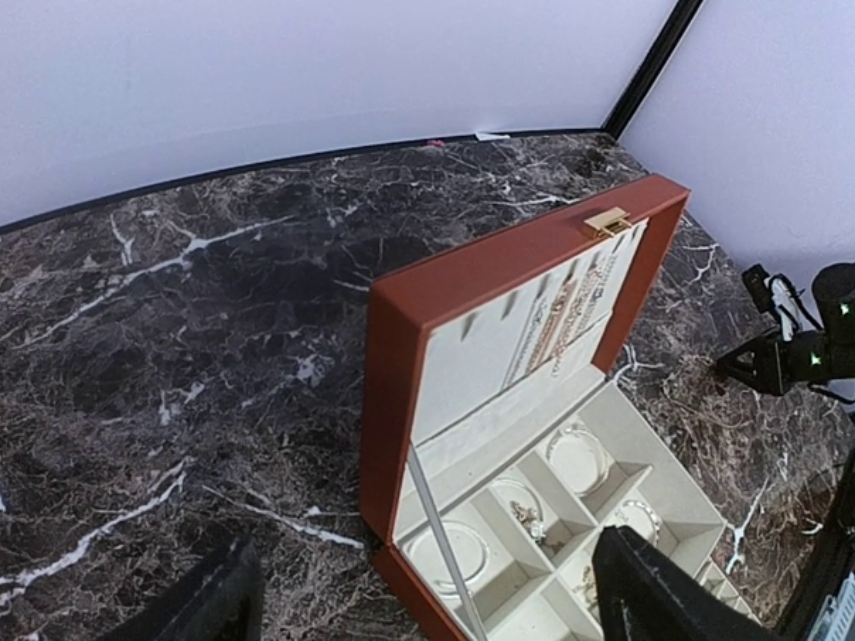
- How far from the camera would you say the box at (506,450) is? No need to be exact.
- The distance between the lens and the box at (506,450) is 313 mm.
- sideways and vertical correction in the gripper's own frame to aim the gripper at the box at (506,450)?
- Aligning the claw with the box at (506,450) in the gripper's own frame takes 54 mm to the right and 131 mm down.
